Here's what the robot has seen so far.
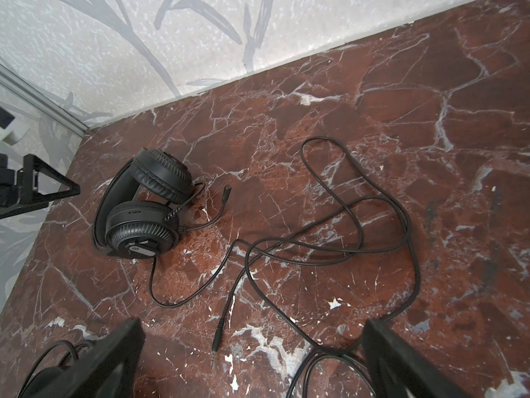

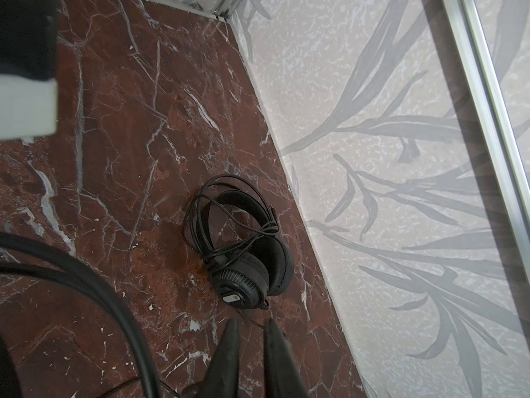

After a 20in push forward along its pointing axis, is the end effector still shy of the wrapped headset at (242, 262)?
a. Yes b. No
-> b
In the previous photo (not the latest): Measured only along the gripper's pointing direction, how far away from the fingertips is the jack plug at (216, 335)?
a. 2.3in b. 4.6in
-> b
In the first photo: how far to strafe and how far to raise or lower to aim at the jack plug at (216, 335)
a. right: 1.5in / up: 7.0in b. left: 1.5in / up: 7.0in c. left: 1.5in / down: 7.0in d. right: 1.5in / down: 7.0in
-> c
